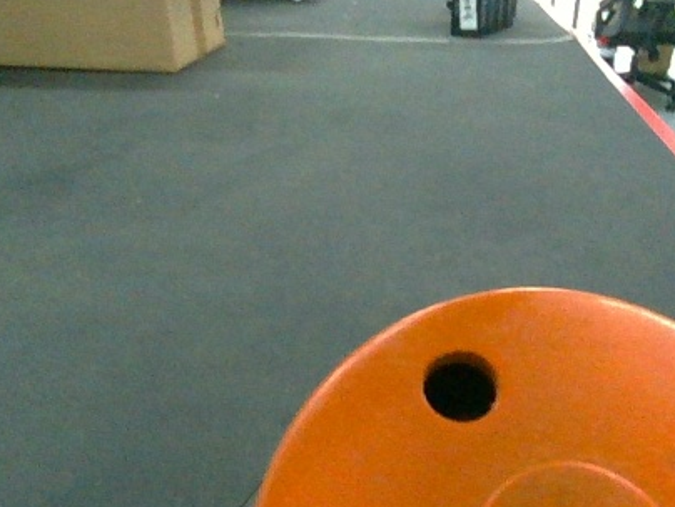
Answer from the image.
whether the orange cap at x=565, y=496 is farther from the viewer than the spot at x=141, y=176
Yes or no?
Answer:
no
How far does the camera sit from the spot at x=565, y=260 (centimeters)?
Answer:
60.0 cm
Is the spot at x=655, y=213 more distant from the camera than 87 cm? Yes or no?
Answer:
no
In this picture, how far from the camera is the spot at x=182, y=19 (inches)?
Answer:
48.4 in
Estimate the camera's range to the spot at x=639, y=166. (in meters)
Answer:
0.807 m
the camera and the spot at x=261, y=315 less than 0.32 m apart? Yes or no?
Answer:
no
